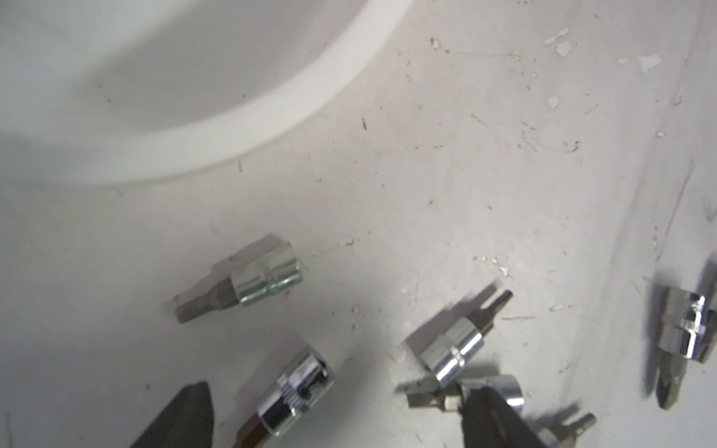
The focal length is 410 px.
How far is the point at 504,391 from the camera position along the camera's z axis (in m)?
0.129

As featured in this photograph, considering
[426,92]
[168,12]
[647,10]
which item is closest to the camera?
[168,12]

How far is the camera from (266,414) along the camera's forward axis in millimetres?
112

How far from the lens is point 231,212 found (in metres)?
0.117

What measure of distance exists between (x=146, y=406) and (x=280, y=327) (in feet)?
0.128

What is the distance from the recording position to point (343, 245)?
0.410ft

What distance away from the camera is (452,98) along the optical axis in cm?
13.2

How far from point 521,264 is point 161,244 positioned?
0.111 meters

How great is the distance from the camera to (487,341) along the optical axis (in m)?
0.138

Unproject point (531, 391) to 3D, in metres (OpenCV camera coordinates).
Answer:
(0.055, 0.049, 0.142)

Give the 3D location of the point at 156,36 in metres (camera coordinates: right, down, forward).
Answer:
(-0.055, -0.048, 0.106)

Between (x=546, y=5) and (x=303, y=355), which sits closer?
(x=303, y=355)

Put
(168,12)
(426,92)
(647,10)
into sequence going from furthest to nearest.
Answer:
(647,10)
(426,92)
(168,12)

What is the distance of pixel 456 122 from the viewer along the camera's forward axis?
0.133 m

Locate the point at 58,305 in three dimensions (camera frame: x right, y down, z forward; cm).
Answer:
(-7.8, 1.9, 10.7)

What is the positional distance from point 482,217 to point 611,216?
0.050 m

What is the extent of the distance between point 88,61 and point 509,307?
0.461 feet

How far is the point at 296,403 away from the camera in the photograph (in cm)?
11.3

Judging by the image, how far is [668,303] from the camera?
150 mm

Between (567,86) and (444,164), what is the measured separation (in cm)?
5.4

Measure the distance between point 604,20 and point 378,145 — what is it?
0.096m

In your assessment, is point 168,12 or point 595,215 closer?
point 168,12

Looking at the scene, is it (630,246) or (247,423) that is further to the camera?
(630,246)
